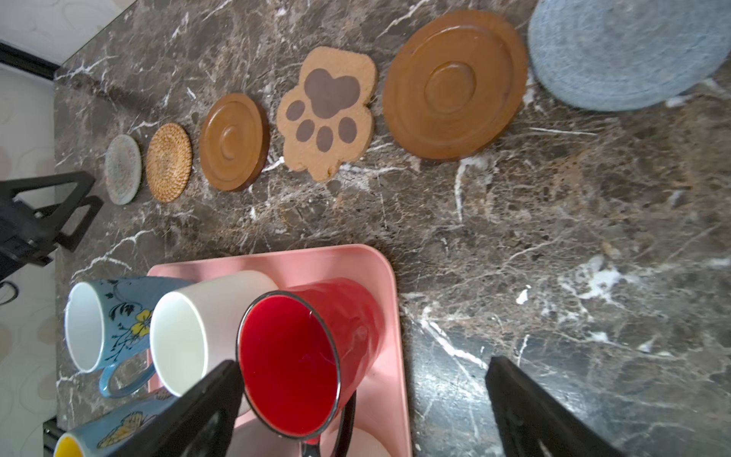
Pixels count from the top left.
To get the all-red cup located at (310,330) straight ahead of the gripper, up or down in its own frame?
The gripper should go down.
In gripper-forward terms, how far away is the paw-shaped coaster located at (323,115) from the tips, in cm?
21.6 centimetres along the approach axis.
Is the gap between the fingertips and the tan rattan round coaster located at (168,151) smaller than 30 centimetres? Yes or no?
no
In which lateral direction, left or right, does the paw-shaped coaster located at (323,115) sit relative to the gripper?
I'd say left.
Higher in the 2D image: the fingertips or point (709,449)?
In the 2D image, the fingertips appear higher than point (709,449).
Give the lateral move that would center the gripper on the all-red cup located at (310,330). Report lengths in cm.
It comes to 5.0 centimetres left.
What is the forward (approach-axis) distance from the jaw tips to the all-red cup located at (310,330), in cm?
Around 11.8 centimetres to go.
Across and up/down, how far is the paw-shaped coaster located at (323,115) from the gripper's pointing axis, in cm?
Move 3.8 centimetres left and 6.6 centimetres up.
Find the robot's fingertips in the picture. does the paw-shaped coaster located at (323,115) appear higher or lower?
The paw-shaped coaster located at (323,115) is higher in the picture.
